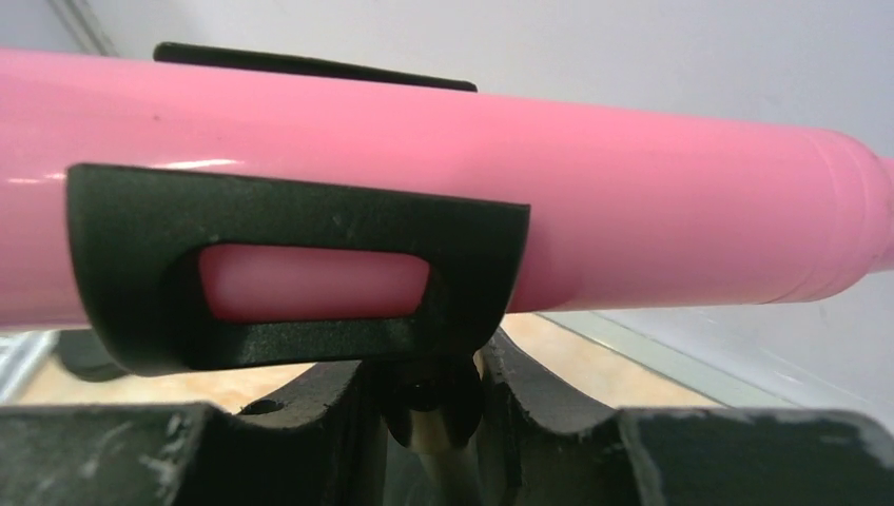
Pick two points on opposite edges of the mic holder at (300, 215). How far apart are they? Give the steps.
True size ≈ 4.9 cm
Edges: (86, 309), (472, 352)
Size in the image = √((472 − 86)² + (352 − 309)²) = 388 px
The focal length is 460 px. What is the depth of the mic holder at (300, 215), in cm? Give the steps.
Depth = focal length × true size / size in the image = 460 × 4.9 / 388 = 5.8 cm
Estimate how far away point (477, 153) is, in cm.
6.3
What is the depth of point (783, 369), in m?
0.264
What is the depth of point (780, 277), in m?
0.078
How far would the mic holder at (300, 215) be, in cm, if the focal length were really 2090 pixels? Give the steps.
Depth = focal length × true size / size in the image = 2090 × 4.9 / 388 = 26.4 cm
